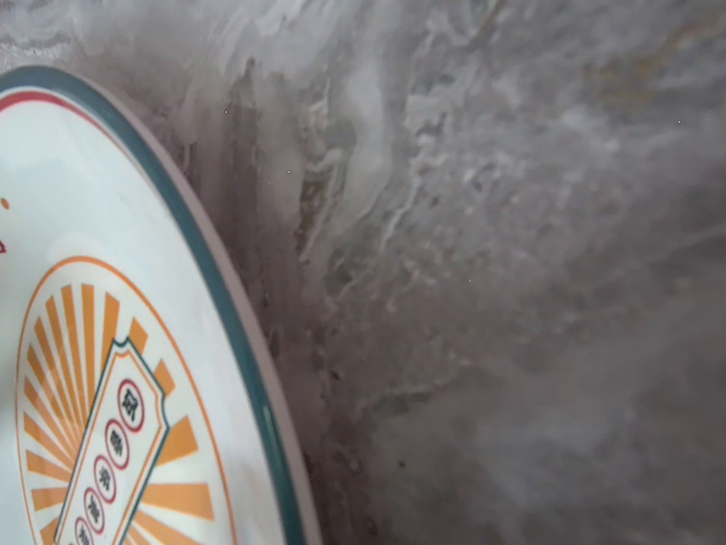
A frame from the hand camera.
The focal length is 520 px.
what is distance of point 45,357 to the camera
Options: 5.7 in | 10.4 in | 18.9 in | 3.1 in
5.7 in
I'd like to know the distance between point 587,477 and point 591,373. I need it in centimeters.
1.2 cm
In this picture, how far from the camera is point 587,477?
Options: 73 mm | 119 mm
73 mm
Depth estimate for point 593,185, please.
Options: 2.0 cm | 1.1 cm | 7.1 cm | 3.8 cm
7.1 cm
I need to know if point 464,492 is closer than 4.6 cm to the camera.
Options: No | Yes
No
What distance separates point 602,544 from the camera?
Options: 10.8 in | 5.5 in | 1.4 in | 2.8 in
2.8 in
